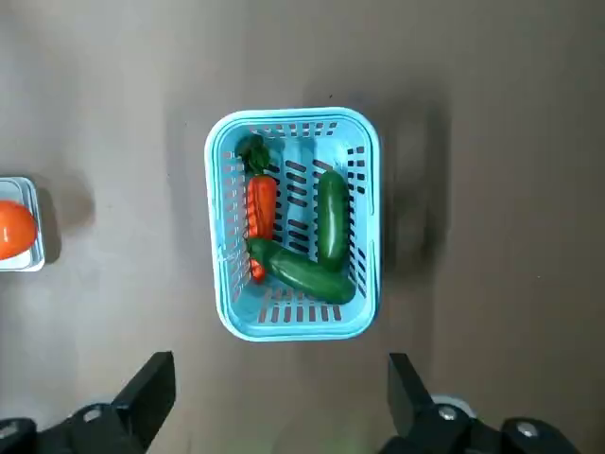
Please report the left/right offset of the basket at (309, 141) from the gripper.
1.6 centimetres right
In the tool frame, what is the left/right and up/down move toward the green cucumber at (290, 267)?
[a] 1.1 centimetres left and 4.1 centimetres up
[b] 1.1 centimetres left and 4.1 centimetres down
b
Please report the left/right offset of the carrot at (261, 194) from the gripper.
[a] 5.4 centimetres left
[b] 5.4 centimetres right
a
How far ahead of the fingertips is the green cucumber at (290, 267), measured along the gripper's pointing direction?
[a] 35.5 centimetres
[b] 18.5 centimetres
a
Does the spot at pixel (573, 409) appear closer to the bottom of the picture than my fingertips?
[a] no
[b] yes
b
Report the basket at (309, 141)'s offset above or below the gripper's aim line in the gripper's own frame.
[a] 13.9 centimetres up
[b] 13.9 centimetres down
a
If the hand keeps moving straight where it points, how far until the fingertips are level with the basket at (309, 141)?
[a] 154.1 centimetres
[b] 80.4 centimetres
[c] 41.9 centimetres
c
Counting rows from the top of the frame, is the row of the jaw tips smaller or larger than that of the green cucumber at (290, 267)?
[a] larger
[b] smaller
a
